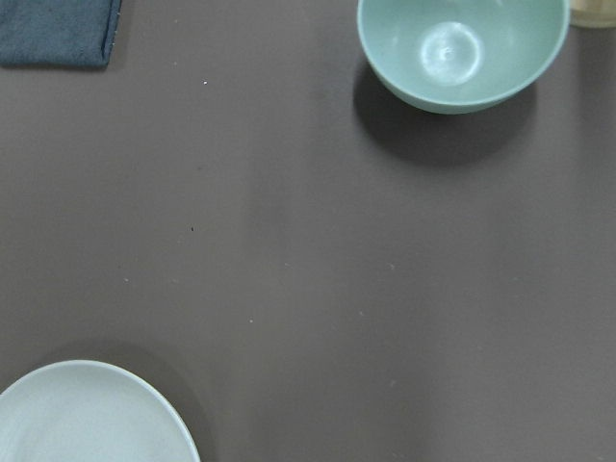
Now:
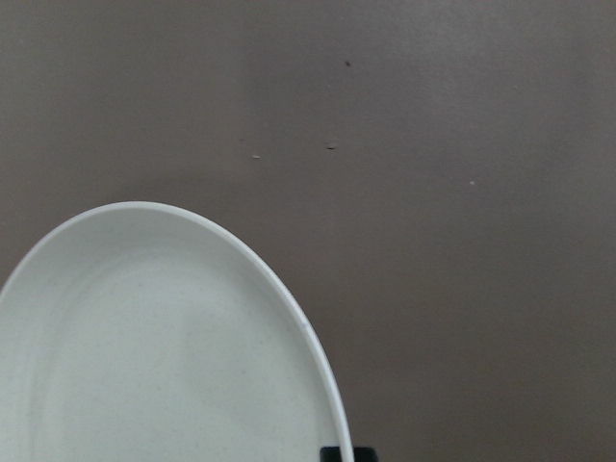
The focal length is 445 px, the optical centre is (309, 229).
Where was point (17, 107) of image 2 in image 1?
out of view
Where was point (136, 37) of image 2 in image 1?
[56, 176]
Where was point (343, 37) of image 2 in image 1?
[185, 204]
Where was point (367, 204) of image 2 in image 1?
[181, 317]
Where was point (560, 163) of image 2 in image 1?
[296, 310]
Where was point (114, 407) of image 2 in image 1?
out of view
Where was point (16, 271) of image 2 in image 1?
out of view
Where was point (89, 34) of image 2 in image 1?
[27, 167]
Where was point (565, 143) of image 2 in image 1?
[301, 299]
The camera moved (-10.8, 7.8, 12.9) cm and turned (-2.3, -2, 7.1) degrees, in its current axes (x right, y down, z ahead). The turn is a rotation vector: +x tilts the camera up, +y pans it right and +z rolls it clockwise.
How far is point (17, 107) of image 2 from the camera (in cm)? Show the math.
In image 1: out of view, so can't triangulate
Depth ≈ 27.8 cm
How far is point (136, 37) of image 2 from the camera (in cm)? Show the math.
In image 1: (56, 176)
Lens distortion: small
With the camera's turn undone = (56, 176) rotated by (2.3, 2, -7.1) degrees = (70, 189)
Parallax in y = 189 - 37 = 152 px
Pixels from centre = 189 - 229 = -40 px
Depth = (focal length × move down - pixels from centre × move ahead) / parallax = (445 × 7.8 - (-40) × 12.9) / 152 = (3471 - (-516)) / 152 = 3987 / 152 = 26.2 cm
